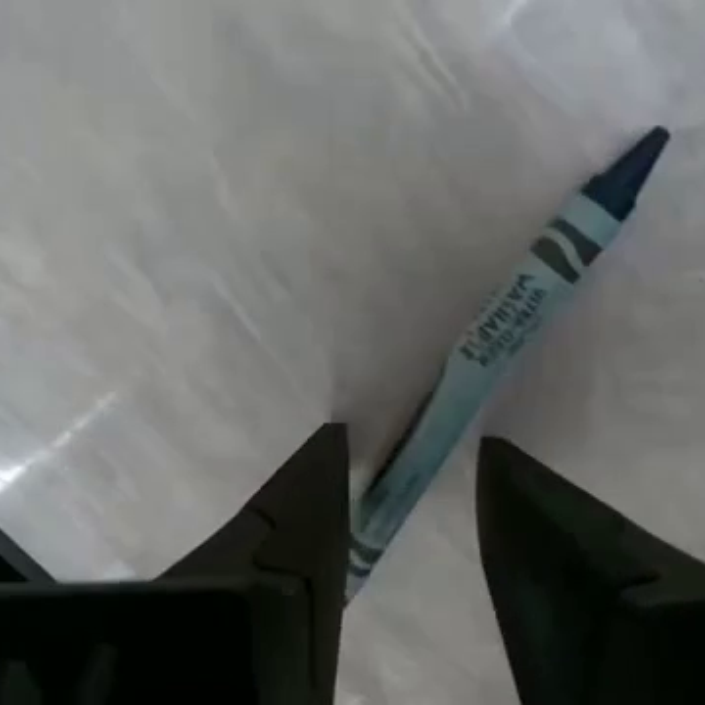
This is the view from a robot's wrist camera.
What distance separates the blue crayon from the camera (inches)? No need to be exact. 4
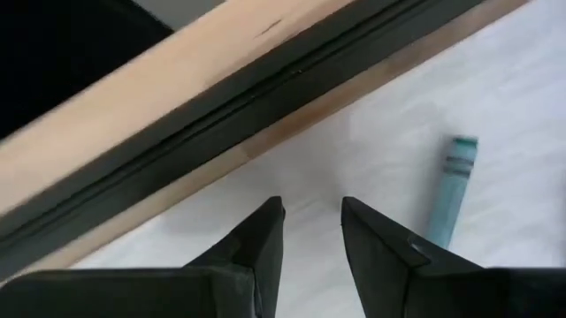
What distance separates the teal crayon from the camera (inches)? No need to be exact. 4
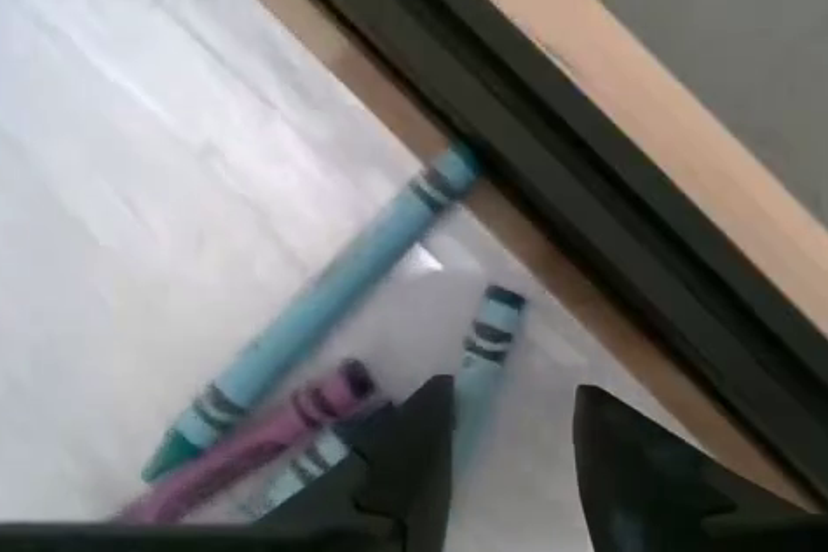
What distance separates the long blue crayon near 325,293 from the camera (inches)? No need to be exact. 5
